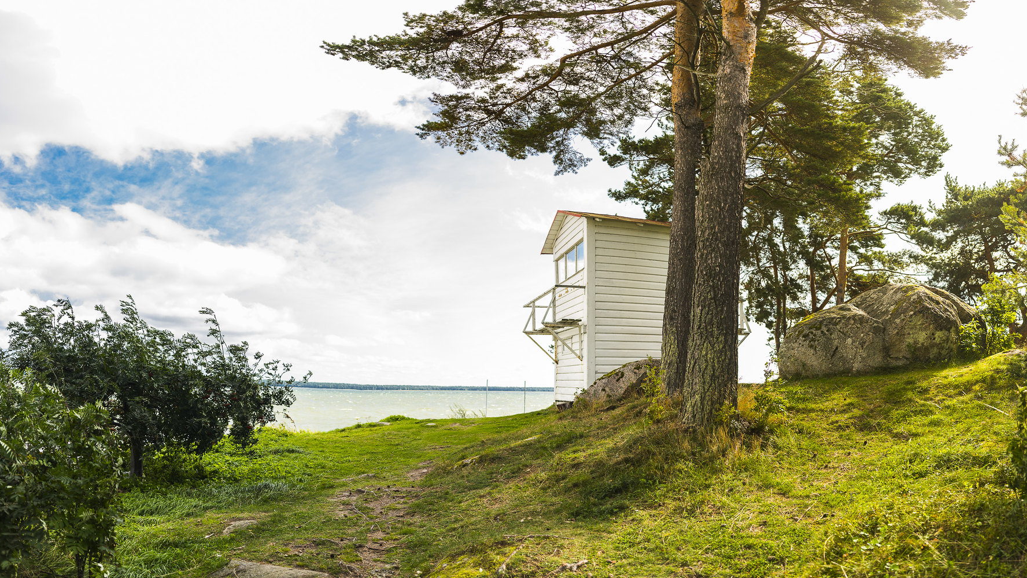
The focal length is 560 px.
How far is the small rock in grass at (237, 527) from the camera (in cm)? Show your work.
Edge pixels: (221, 533), (256, 520)
Physical size ≈ 36.2 cm
Size in the image = √((256 - 221)² + (533 - 520)²) = 37 px
Depth = focal length × physical size / size in the image = 560 × 36.2 / 37 = 547.9 cm
